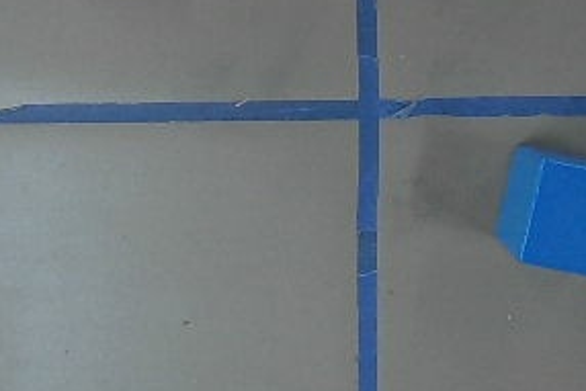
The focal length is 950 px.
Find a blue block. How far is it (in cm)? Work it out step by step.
Pixel: (570, 209)
Edges: (558, 268), (583, 160)
Apparent size = √((583 − 558)² + (268 − 160)²) = 111 px
Physical size ≈ 5.0 cm
Depth = focal length × physical size ÷ apparent size = 950 × 5.0 ÷ 111 = 42.8 cm
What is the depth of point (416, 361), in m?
0.49
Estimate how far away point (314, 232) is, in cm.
48.4
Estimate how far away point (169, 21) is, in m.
0.47
